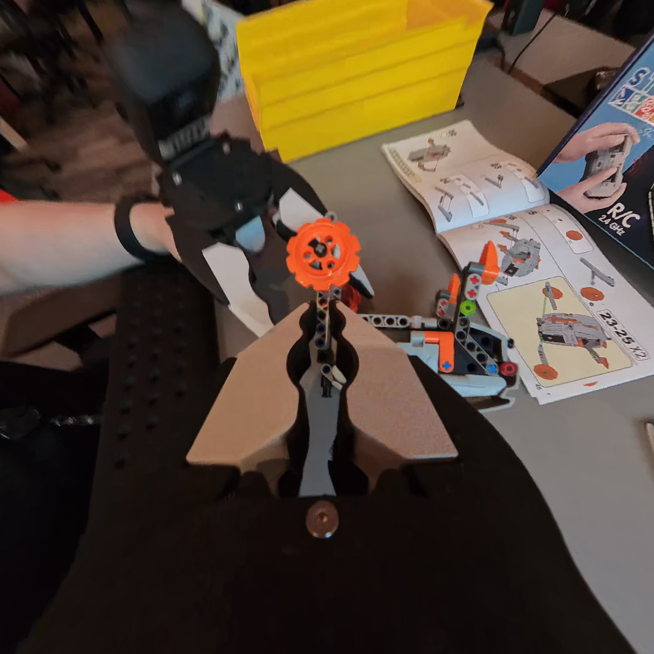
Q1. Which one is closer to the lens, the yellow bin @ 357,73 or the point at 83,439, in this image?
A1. The point at 83,439.

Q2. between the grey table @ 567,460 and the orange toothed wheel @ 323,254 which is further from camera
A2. Farther: the grey table

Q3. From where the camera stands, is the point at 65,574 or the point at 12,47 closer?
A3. The point at 65,574 is closest.

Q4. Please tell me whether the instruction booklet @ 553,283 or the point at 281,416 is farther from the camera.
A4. I'd go with the instruction booklet @ 553,283.

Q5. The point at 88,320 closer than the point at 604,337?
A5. no

